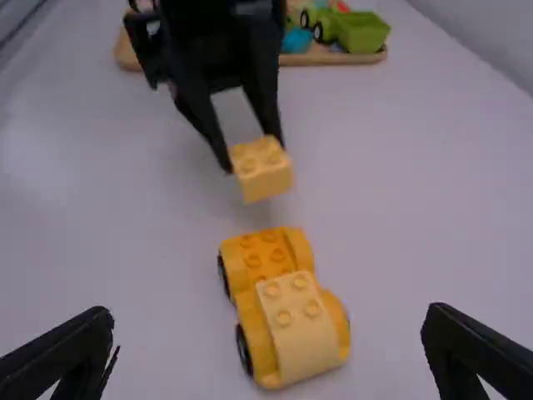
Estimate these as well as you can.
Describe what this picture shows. A black gripper holds a pale yellow toy block above a yellow toy car on a light surface, with another gripper's fingers at the lower edges and a tray of colourful toys in the background.
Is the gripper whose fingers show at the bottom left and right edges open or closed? It is open.
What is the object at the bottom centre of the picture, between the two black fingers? It is a yellow toy car with black wheels, made of building bricks.
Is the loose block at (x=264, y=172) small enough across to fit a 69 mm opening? Yes
